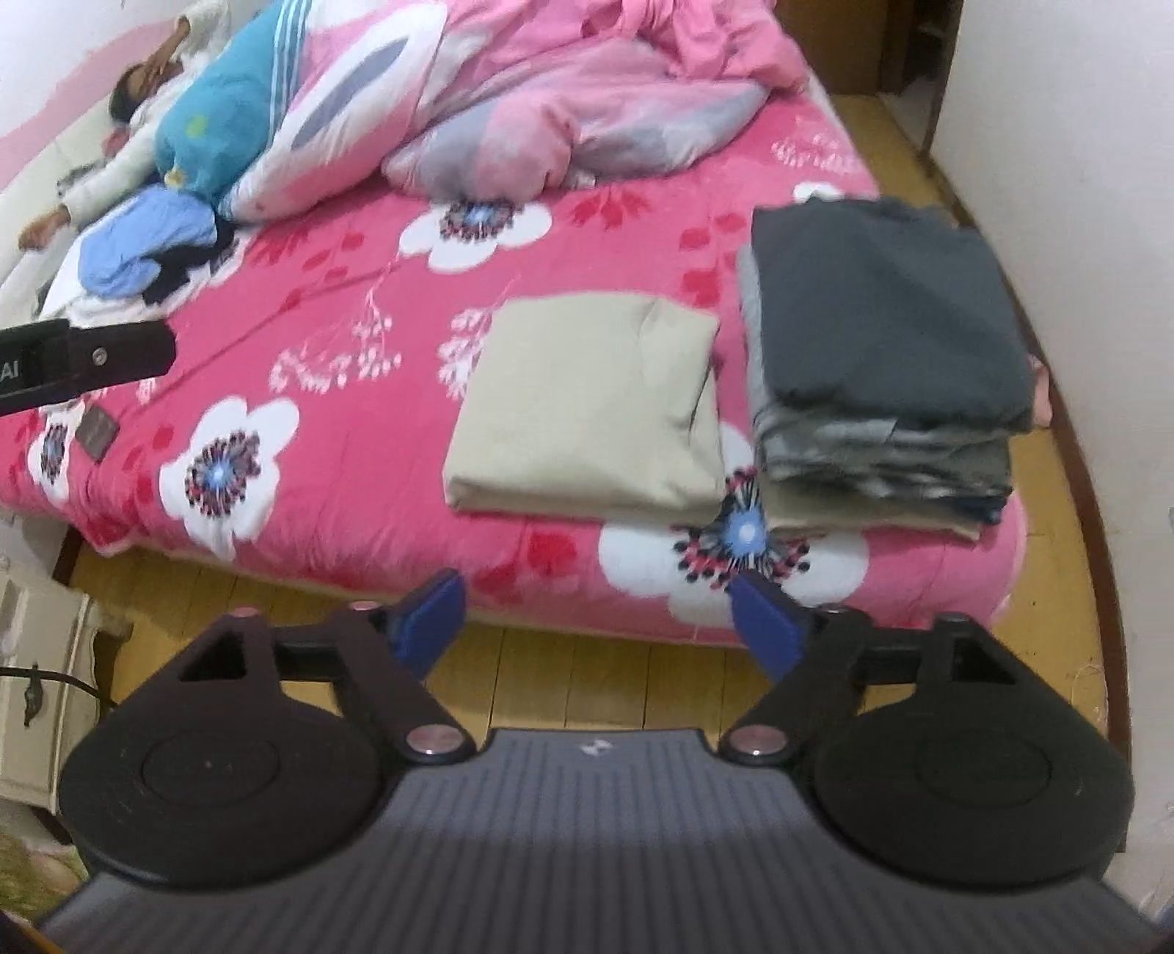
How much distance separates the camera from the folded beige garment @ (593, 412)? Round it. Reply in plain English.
Approximately 0.48m.
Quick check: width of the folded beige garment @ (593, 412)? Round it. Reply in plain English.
Around 0.24m across.
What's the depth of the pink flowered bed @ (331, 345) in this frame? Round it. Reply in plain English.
Somewhere near 0.64m.
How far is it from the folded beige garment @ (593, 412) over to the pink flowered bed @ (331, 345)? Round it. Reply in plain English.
roughly 0.39m
